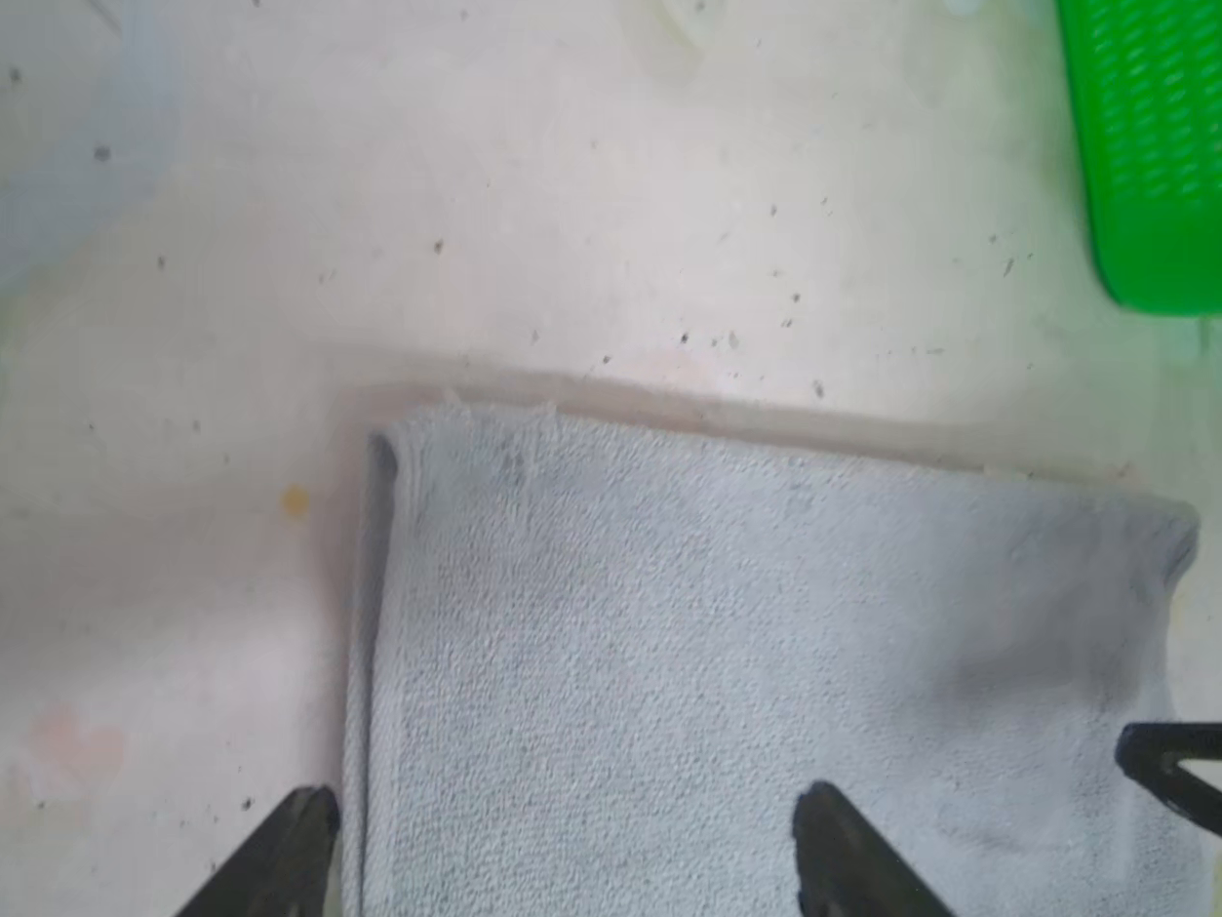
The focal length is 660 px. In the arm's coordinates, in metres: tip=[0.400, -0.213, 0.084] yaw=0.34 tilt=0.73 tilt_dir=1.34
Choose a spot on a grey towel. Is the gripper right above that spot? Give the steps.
Grey towel: pixel (664, 627)
Where the gripper would land: (437, 724)
Offset right in the picture ~ 0.059 m
Offset up in the picture ~ 0.018 m
Picture right, in the arm's axes = (cos(yaw), sin(yaw)) = (cos(0.34), sin(0.34)) = (0.943, 0.333)
Picture up, in the arm's axes = (-sin(yaw), cos(yaw)) = (-0.333, 0.943)
Move = offset right * picture right + offset up * picture up = 0.059 * (0.943, 0.333) + 0.018 * (-0.333, 0.943) = (0.050, 0.037) m
New position = tip + move = (0.400, -0.213) + (0.050, 0.037) = (0.450, -0.176) m
Distance to move = sqrt(0.050**2 + 0.037**2) = 0.062 m
Lined up (within 0.02 m)? 0.062 >= 0.02, so no
